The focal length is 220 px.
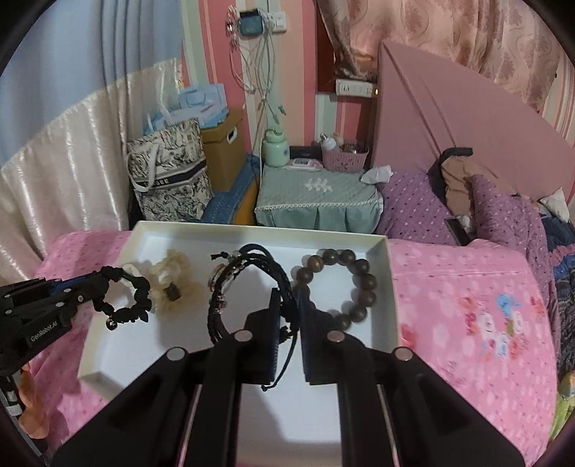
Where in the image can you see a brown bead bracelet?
(344, 284)

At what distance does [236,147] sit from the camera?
833 mm

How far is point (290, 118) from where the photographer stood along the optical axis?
83.7cm

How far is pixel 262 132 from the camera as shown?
35.13 inches

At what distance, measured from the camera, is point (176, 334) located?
0.656 ft

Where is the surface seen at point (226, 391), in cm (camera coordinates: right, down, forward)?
(-1.7, 4.3, 4.8)

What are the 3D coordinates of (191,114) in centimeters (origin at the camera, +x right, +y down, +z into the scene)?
(-35.3, -44.1, 66.0)

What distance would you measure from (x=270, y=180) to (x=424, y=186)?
0.611 m

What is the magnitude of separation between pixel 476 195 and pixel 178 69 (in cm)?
126.8

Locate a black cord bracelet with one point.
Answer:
(247, 284)

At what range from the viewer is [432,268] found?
0.766ft

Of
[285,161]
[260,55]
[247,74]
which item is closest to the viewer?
[260,55]

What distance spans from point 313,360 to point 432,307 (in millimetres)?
204

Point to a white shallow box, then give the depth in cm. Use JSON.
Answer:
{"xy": [385, 273], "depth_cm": 21.3}

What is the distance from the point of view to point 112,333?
0.192 meters

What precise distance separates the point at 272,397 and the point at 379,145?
83.4 centimetres

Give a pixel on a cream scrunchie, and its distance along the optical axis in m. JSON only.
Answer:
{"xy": [176, 280], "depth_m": 0.221}

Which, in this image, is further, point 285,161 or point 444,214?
point 285,161

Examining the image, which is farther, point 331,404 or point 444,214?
point 444,214

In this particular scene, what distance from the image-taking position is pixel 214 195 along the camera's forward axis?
774mm

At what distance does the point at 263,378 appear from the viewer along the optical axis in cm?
6.2
